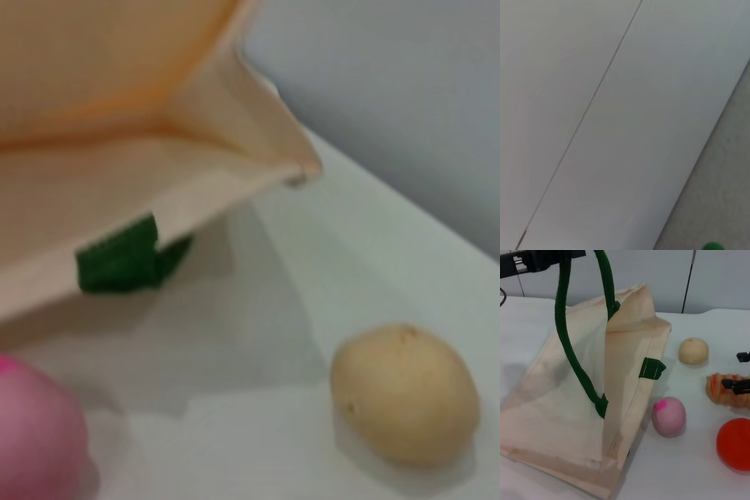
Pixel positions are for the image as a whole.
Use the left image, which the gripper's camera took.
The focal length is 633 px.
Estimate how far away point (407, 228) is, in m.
0.435
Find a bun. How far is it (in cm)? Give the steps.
Pixel: (405, 393)
Edges: (367, 443), (446, 342)
Size in pixels = sqrt((446 - 367)^2 + (443 - 342)^2) = 128 px
True size: about 5.8 cm
Distance = focal length * true size / size in pixels = 633 * 5.8 / 128 = 28.7 cm
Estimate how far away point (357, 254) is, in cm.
41.2
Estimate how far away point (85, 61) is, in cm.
34.6
